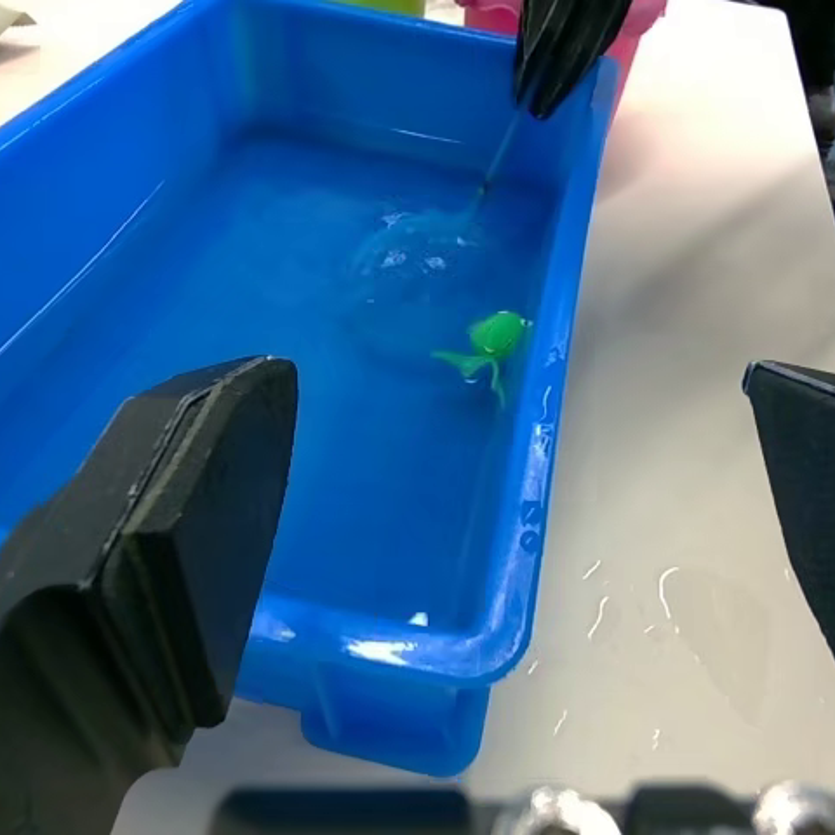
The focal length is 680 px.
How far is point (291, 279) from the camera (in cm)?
27.5
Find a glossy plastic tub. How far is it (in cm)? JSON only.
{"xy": [220, 195], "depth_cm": 31.0}
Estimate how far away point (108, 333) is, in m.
0.246
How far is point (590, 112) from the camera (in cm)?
26.2
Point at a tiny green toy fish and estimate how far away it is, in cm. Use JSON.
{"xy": [494, 338], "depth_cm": 25.0}
